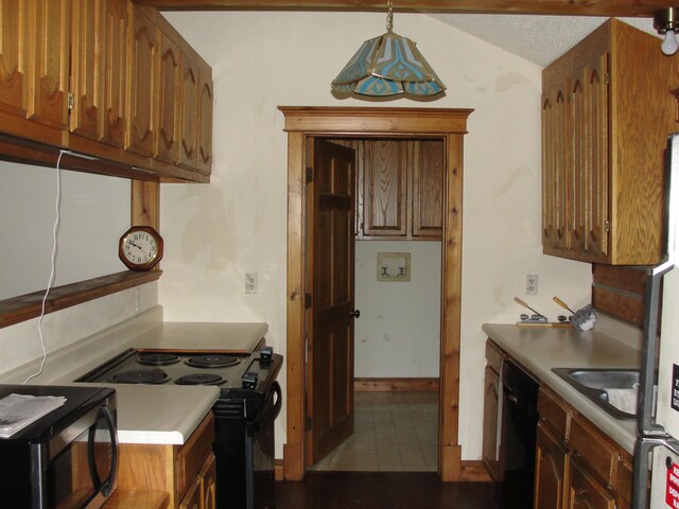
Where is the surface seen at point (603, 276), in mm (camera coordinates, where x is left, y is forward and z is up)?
(-1460, 3504, -120)

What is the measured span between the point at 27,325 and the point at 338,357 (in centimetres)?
231

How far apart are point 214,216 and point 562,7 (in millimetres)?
2071

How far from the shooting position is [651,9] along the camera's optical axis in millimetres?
2475

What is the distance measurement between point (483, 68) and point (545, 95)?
0.38m

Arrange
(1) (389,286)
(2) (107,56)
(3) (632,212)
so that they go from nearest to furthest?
1. (2) (107,56)
2. (3) (632,212)
3. (1) (389,286)

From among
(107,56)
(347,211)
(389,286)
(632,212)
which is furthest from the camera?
(389,286)

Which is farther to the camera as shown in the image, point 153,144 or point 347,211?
point 347,211

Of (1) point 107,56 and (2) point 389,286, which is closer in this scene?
(1) point 107,56

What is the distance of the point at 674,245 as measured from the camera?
1.35 metres

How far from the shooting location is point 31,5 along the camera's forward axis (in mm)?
1609

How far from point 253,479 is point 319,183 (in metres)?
1.93

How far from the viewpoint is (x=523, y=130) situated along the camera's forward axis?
3600 mm

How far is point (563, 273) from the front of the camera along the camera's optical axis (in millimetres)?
3650

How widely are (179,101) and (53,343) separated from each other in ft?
4.05

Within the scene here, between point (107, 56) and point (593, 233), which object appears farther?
point (593, 233)

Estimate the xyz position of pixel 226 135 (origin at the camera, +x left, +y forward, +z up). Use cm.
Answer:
(64, 359, 68)

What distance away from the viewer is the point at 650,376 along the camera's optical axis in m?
1.46

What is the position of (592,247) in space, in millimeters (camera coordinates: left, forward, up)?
(-1103, 2758, 30)

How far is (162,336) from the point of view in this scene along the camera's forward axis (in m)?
3.21

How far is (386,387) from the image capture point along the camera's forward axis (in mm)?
5465

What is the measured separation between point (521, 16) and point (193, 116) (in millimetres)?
1682

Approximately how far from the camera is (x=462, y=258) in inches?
143
